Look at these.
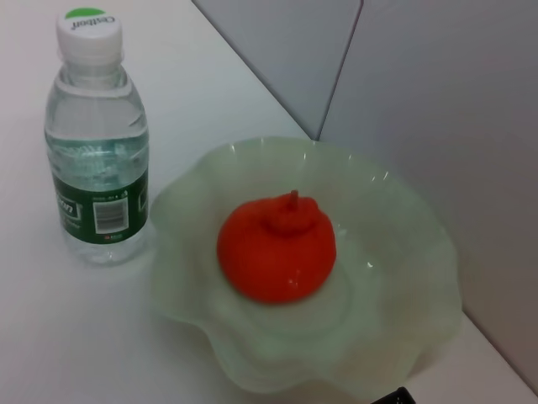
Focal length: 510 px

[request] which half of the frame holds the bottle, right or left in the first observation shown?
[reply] Left.
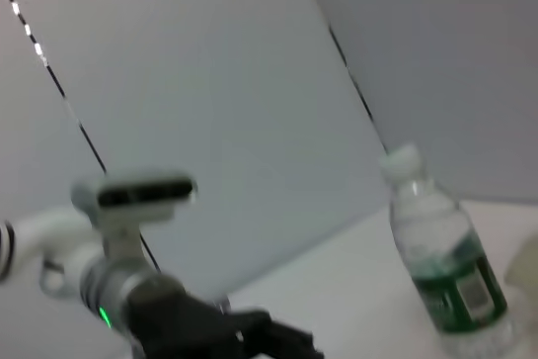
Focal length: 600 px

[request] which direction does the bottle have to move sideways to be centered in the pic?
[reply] Left.
